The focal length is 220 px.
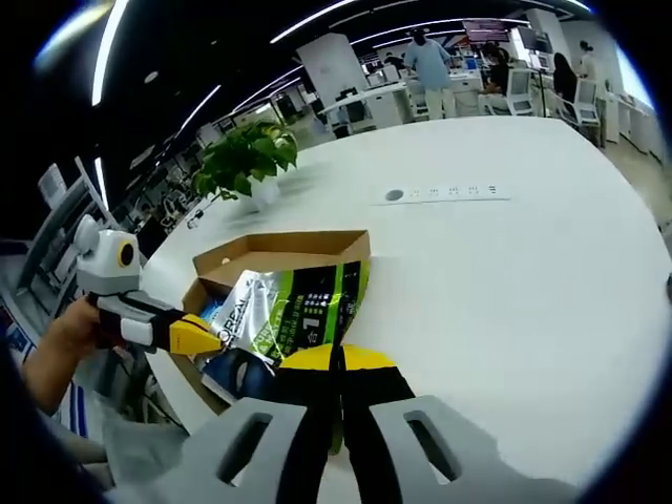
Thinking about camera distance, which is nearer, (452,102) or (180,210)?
(452,102)

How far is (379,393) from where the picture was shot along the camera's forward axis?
0.214ft

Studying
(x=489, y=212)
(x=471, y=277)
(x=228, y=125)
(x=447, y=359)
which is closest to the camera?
(x=447, y=359)

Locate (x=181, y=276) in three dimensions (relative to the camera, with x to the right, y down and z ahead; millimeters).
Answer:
(-565, 103, 653)

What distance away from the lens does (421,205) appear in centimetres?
39.8

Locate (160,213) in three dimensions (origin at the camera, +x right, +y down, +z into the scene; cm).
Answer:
(-449.8, -88.0, 425.3)

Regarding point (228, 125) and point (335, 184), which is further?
point (228, 125)

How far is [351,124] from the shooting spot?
158.73 inches

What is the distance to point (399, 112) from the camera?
8.175 feet

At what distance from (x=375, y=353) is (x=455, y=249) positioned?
10.19 inches

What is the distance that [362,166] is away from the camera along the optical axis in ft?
2.088

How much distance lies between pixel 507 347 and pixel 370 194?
41.8 cm

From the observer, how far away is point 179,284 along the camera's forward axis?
619 mm

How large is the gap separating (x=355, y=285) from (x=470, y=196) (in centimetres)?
34.8

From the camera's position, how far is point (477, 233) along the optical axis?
0.971 feet

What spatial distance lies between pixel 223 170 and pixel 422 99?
272.1 centimetres

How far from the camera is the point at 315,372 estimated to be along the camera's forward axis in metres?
0.077

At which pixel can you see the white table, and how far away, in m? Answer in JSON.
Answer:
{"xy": [504, 273], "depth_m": 0.230}
